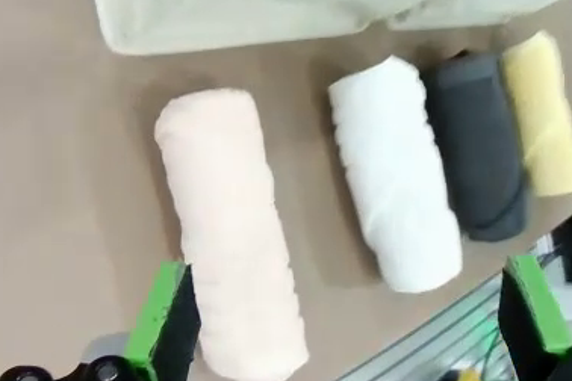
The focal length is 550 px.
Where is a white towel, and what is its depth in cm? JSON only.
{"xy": [383, 133], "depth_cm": 47.2}
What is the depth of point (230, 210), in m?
0.353
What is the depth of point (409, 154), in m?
0.475
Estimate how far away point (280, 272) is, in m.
0.374
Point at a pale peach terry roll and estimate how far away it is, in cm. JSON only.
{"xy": [209, 136], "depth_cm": 35.6}
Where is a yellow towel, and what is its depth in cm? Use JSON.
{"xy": [556, 159], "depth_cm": 68.7}
